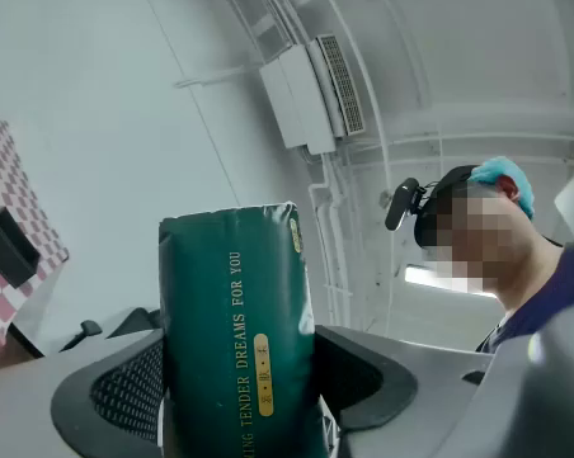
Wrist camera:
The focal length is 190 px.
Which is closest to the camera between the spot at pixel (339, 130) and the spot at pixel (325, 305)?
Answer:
That's the spot at pixel (339, 130).
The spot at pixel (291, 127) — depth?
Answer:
Depth: 5.9 ft.
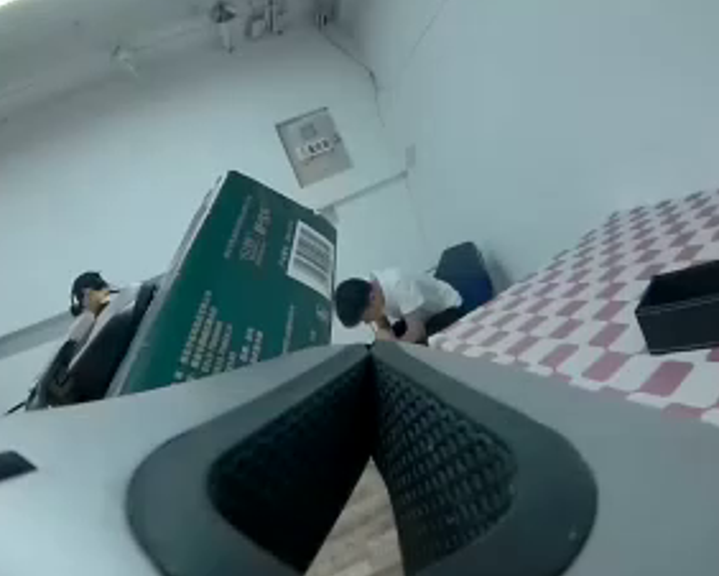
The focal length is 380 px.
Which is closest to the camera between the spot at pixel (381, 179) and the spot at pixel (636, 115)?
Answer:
That's the spot at pixel (636, 115).
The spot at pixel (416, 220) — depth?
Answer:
Depth: 10.0 ft.
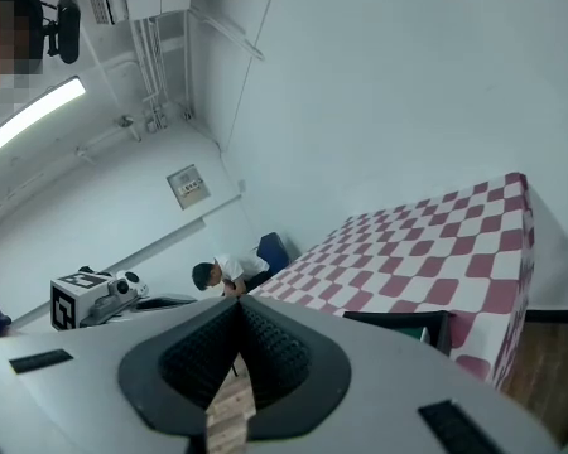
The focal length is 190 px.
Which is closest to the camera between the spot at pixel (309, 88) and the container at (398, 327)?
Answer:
That's the container at (398, 327).
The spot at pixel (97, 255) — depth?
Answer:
Depth: 6.1 ft.
